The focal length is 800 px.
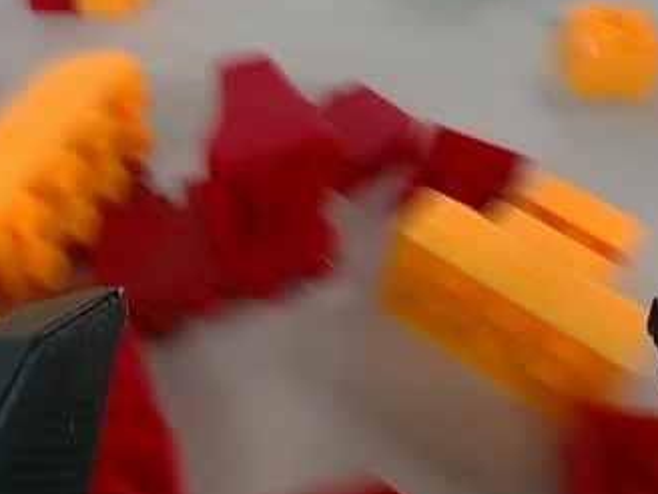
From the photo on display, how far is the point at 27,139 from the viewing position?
7.19 inches

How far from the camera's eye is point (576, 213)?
196mm

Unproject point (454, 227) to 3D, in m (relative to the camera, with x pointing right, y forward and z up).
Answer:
(0.029, 0.186, 0.004)

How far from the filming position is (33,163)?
0.18 metres

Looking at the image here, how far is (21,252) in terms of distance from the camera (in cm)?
17.7

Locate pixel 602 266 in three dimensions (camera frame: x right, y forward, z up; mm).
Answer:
(64, 185, -5)

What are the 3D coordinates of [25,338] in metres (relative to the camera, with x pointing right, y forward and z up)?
(-0.029, 0.076, -0.009)

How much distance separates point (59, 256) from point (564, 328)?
0.383ft

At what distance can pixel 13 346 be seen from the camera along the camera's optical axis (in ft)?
0.25

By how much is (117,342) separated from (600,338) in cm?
10.8

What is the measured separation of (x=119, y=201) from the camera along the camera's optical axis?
0.671 feet

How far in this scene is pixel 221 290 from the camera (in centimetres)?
19.1

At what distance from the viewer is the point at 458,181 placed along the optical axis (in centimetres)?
21.7

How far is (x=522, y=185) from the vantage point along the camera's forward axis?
0.662ft
